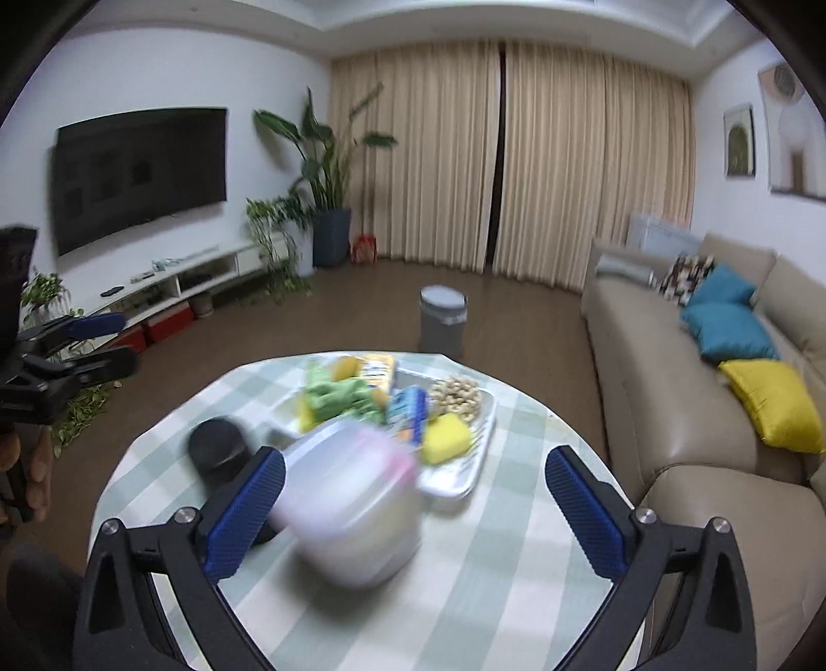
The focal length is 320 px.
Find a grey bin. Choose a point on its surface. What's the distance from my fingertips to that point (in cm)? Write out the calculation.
Where the fingertips would meet: at (416, 446), depth: about 12.9 cm
Grey bin: at (443, 304), depth: about 129.0 cm
Ahead = object depth - fingertip depth = 129.0 - 12.9 = 116.1 cm
Right of the fingertips: about 12.0 cm
Down from the fingertips: about -26.1 cm
Straight-line distance = sqrt(ahead^2 + right^2 + down^2) = sqrt(116.1^2 + 12.0^2 + (-26.1)^2) = 119.6 cm
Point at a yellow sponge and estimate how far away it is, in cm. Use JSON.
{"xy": [445, 441], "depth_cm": 36.8}
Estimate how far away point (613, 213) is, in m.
2.089
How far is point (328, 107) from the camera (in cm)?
242.6
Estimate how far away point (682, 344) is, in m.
0.854
